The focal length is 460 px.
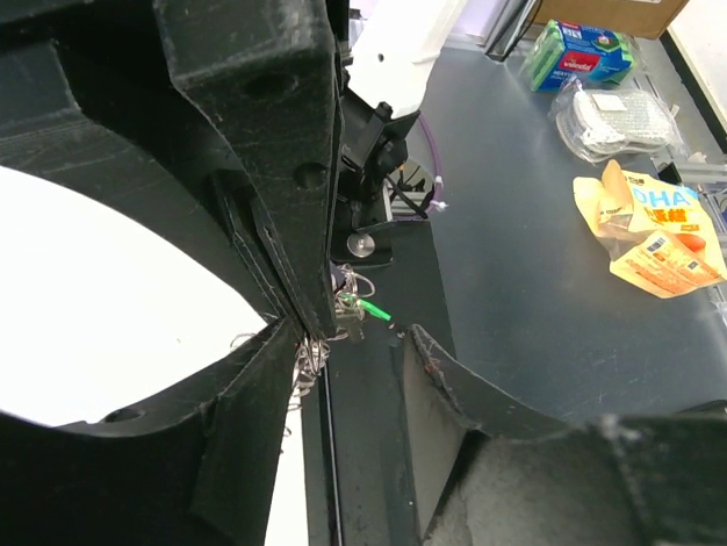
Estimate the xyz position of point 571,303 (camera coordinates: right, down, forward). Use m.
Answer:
(0.240, 0.036, 0.523)

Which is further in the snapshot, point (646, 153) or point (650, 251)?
point (646, 153)

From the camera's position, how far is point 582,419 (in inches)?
18.27

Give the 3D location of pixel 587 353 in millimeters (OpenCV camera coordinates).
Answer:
(246, 89, 499)

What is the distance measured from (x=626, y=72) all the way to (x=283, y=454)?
673 millimetres

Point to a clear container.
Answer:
[614, 117]

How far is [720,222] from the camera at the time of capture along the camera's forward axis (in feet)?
2.085

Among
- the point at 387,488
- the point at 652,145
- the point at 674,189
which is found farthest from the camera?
the point at 652,145

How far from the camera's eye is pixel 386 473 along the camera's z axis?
0.398 meters

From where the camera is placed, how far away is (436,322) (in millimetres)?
475

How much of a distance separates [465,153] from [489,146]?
4.1 cm

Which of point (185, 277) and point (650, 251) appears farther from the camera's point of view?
point (650, 251)

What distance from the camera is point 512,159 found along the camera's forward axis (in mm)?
603

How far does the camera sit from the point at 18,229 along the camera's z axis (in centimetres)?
42.1

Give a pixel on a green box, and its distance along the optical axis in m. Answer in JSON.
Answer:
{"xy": [581, 54], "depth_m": 0.616}

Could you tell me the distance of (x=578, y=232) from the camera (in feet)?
1.879

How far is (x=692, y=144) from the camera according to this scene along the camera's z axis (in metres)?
0.687

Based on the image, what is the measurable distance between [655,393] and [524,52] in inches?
20.53

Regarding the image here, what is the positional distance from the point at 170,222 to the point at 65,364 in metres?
0.368
